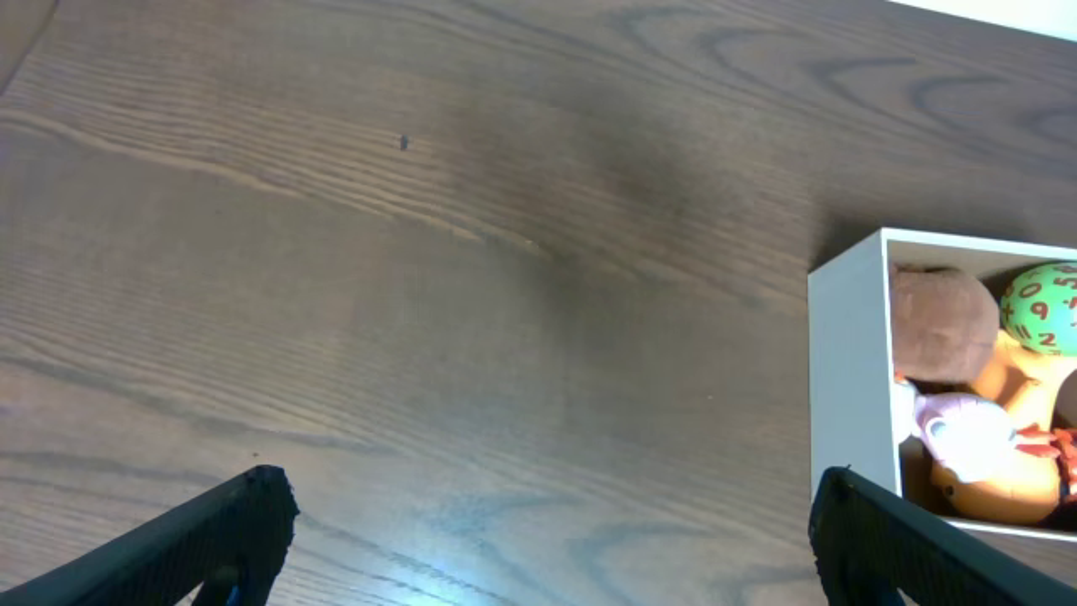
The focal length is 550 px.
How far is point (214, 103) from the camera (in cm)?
49.1
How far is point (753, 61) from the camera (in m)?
0.52
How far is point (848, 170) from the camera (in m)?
0.49
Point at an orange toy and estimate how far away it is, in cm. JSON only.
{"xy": [1015, 497], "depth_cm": 36.4}
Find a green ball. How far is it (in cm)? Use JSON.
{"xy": [1040, 293], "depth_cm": 36.6}
